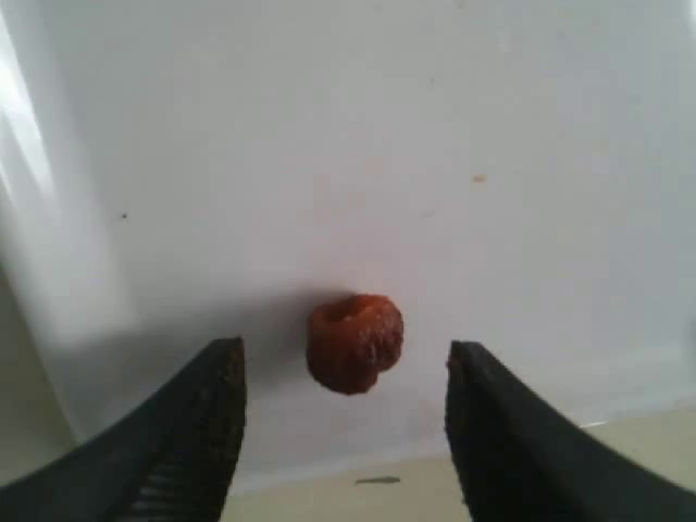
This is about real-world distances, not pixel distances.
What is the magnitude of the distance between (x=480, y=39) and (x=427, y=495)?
136 millimetres

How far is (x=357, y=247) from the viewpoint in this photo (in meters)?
0.13

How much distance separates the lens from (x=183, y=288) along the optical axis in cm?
12.8

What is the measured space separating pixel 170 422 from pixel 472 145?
0.280ft

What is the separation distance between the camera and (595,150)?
0.13 m

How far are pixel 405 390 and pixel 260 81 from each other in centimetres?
9.1

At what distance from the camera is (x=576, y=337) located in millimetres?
151

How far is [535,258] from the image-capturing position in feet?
0.46

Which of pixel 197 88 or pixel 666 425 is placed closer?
pixel 197 88

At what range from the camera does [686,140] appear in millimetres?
131

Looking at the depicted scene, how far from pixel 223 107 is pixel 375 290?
0.189 ft

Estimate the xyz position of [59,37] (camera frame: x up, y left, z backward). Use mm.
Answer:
(38, 54, -103)

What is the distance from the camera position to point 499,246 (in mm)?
136

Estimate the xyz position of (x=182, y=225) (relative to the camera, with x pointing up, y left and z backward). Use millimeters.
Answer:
(2, 37, -121)

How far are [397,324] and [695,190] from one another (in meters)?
0.08

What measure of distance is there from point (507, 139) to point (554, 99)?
13 millimetres

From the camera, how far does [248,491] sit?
159 millimetres

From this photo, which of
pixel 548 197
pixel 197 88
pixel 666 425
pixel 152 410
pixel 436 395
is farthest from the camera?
pixel 666 425

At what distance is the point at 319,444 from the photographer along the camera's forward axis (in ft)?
0.50

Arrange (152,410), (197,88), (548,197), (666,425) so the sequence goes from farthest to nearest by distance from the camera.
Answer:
(666,425) > (548,197) > (197,88) > (152,410)

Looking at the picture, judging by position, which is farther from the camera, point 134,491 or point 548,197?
point 548,197

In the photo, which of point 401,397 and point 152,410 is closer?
point 152,410

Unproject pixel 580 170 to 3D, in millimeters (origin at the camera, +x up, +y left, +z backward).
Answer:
(16, -57, -130)
